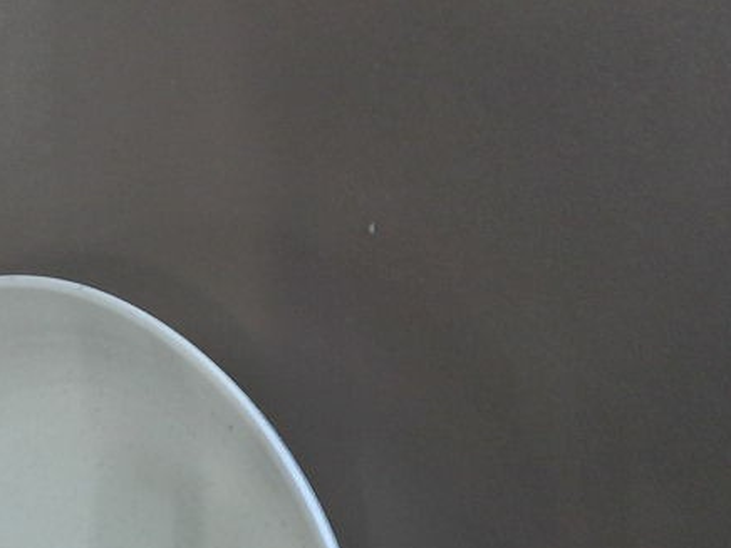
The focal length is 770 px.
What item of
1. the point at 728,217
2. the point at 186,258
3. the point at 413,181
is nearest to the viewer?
the point at 728,217

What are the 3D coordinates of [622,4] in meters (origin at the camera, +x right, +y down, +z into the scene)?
(0.054, -0.056, 0.169)

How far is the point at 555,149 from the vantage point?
17.0 cm

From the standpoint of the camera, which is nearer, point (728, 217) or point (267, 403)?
point (728, 217)

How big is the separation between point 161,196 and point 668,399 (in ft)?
0.44

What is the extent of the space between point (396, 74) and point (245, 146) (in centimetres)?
4.3

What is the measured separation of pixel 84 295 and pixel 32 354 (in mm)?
31

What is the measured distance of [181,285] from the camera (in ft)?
0.66

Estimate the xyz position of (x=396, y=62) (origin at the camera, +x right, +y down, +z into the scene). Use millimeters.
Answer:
(7, -50, 187)

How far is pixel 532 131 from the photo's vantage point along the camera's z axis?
0.17 meters

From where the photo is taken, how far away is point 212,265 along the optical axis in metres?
0.20

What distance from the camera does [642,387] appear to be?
157 millimetres

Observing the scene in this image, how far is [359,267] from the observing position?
7.22 inches

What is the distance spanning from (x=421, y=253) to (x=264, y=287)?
0.135 ft

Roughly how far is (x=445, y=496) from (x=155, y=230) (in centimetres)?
10.3

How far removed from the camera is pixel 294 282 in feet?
0.62

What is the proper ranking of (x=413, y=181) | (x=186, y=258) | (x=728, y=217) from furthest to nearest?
(x=186, y=258) → (x=413, y=181) → (x=728, y=217)

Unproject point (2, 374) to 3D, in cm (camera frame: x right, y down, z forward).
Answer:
(-10.0, 2.8, 20.6)

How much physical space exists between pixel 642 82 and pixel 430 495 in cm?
9.8

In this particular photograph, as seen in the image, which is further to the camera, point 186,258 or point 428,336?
point 186,258

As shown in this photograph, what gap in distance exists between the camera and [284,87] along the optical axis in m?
0.20

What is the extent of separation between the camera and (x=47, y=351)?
0.20 meters

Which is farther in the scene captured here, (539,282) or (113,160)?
(113,160)
